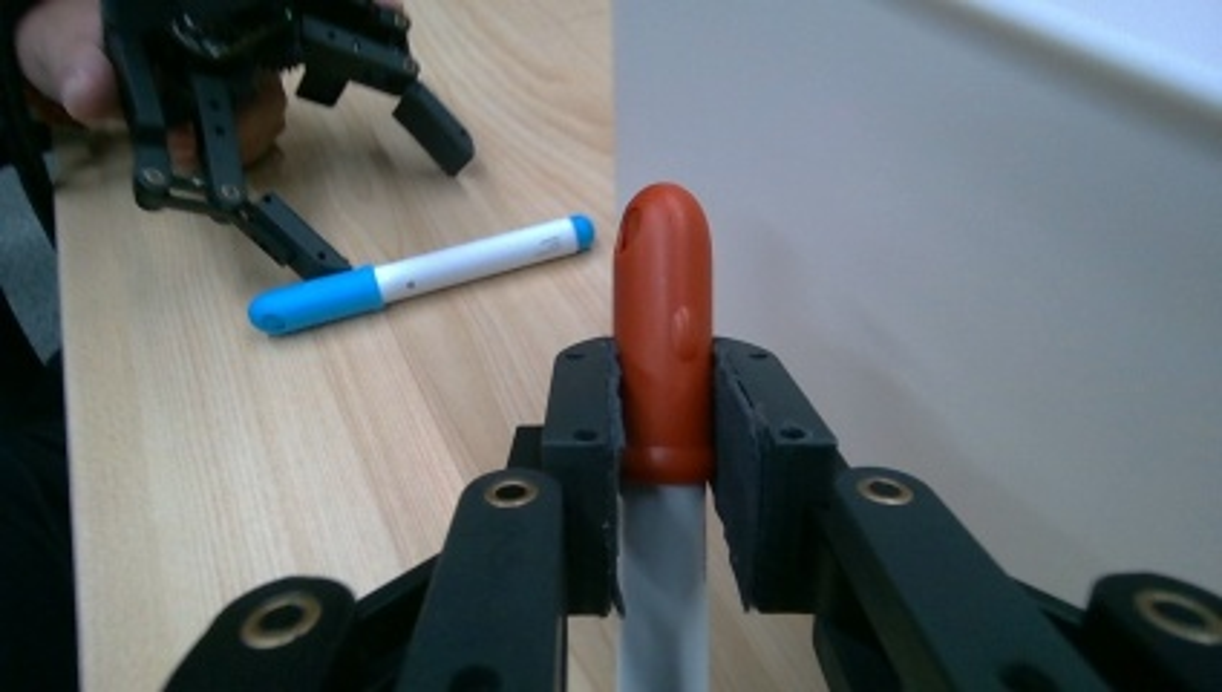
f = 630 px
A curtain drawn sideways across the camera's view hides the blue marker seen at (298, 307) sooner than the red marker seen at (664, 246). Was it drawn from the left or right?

Left

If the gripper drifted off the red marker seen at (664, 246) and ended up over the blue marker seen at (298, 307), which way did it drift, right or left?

Left

